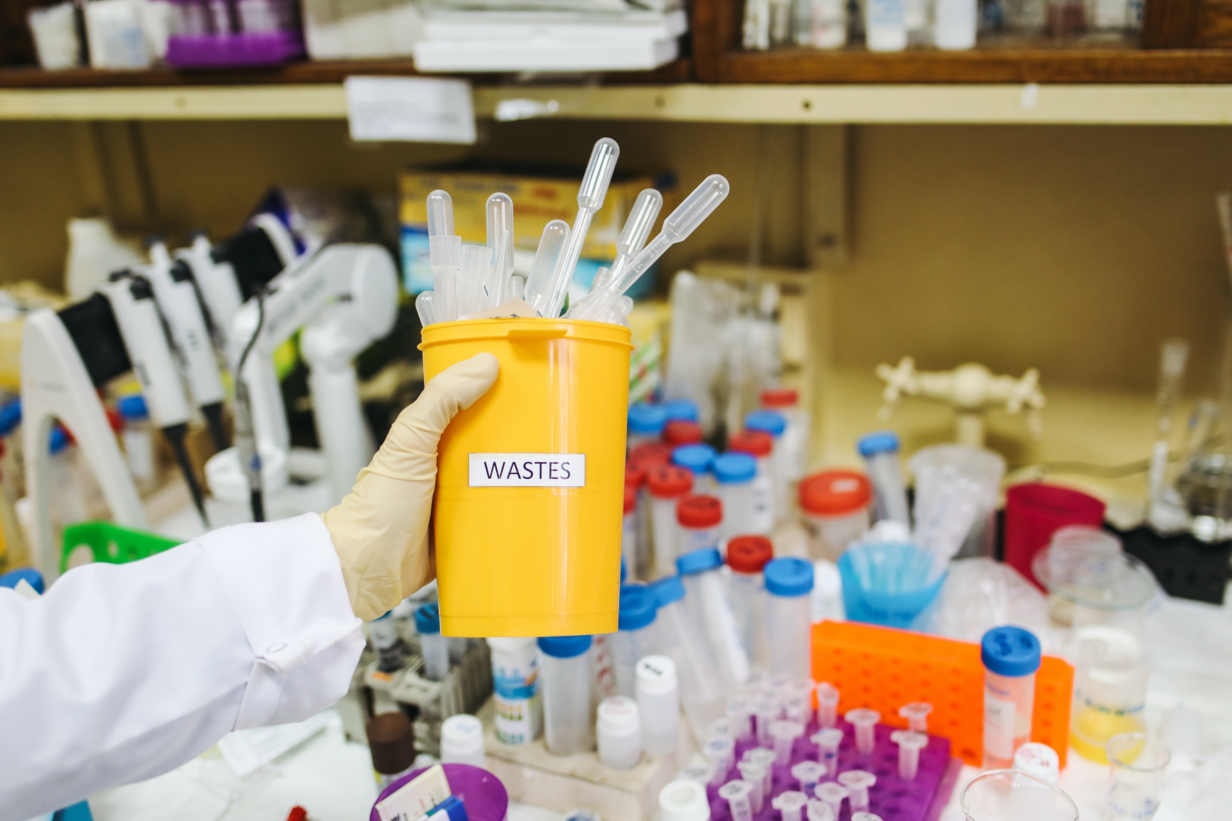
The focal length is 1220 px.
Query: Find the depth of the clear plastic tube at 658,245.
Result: 573 mm
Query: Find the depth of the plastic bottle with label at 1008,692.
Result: 665 mm
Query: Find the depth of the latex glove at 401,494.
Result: 571 mm
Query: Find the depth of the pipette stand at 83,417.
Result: 852 mm
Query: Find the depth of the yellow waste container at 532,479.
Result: 554 mm
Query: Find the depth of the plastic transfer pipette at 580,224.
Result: 585 mm
